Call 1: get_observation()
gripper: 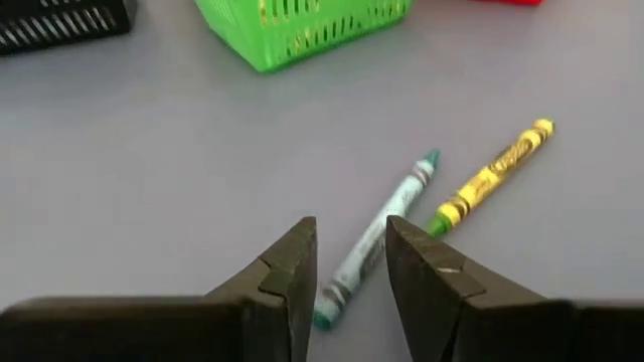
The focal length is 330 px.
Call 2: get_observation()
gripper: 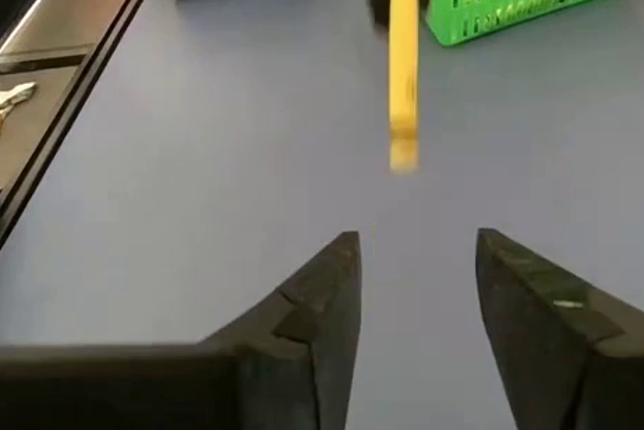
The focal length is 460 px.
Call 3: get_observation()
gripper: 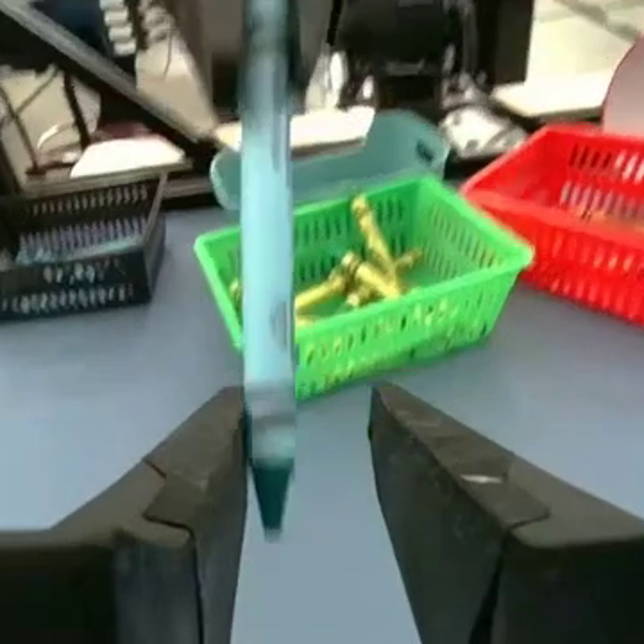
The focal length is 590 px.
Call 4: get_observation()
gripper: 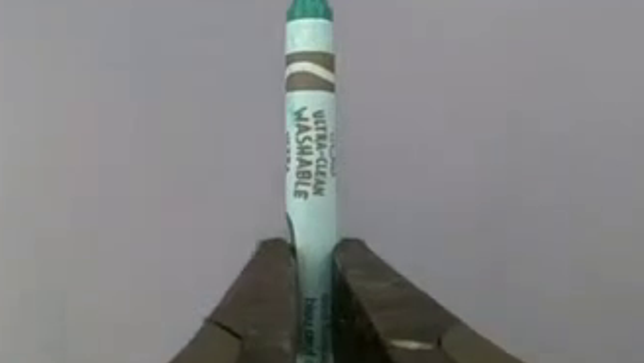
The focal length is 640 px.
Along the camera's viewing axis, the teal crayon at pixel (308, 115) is 11 cm out.
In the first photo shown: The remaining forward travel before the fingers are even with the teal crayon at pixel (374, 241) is 1 cm.
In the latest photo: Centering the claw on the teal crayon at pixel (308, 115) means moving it 0 cm to the left and 3 cm up.
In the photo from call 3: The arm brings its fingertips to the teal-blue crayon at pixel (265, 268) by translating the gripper 1 cm to the left, 3 cm up and 0 cm back.
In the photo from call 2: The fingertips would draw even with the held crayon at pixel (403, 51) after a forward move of 4 cm.
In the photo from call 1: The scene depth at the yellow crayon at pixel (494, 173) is 14 cm.
